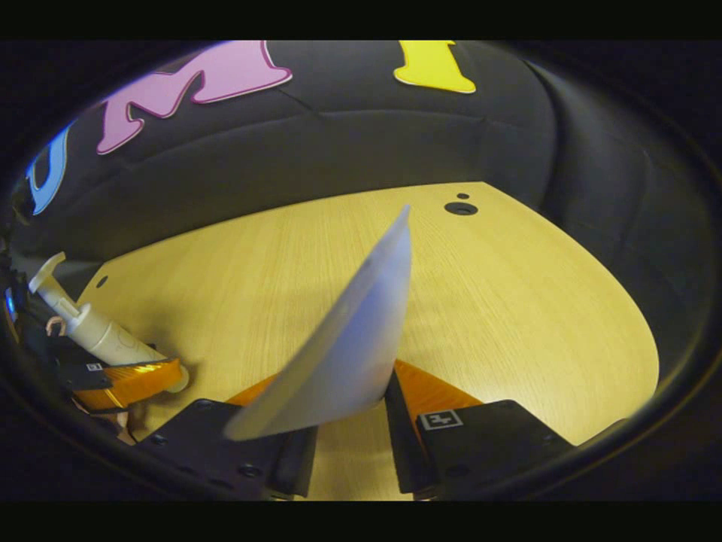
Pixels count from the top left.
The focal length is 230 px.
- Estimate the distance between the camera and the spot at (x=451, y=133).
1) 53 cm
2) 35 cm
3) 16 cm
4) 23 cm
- 2
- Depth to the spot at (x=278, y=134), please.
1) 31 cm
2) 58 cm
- 1
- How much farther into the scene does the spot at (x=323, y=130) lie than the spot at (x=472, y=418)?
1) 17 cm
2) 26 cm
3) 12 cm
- 2
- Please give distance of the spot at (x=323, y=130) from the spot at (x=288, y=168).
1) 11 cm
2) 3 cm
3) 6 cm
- 1
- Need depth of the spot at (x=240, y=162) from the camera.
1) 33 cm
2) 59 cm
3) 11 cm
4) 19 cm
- 1
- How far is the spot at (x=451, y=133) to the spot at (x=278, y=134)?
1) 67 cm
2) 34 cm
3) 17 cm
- 2
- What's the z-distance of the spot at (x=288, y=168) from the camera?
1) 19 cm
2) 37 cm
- 2
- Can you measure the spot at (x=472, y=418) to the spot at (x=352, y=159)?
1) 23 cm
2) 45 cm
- 2
